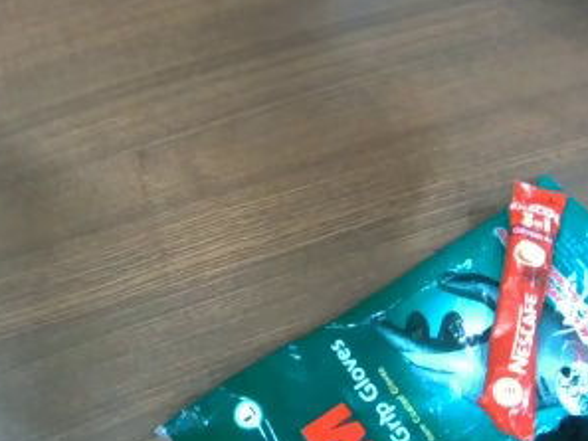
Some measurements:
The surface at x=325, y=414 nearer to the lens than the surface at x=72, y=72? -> yep
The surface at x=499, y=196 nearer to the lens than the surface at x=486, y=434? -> nope
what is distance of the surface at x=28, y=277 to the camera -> around 383 mm
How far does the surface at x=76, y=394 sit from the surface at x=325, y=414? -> around 140 mm
